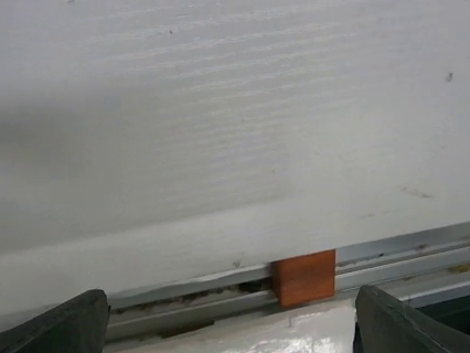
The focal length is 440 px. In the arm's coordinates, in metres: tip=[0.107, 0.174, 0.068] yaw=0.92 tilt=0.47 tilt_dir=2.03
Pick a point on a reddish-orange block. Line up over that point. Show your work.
Reddish-orange block: pixel (305, 278)
Spot straight below the gripper: (211, 237)
Offset right in the image ≈ 0.046 m
Offset up in the image ≈ -0.031 m
Image right, in the arm's axes = (cos(yaw), sin(yaw)) = (cos(0.92), sin(0.92)) = (0.606, 0.796)
Image up, in the arm's axes = (-sin(yaw), cos(yaw)) = (-0.796, 0.606)
Move = offset right × image right + offset up × image up = 0.046 × (0.606, 0.796) + (-0.031) × (-0.796, 0.606) = (0.053, 0.018) m
Goal = tip + move = (0.107, 0.174) + (0.053, 0.018) = (0.160, 0.192) m
Length of the move = √(0.053² + 0.018²) = 0.056 m
Lined up before the move (within 0.02 m)? 0.056 ≥ 0.02, so no
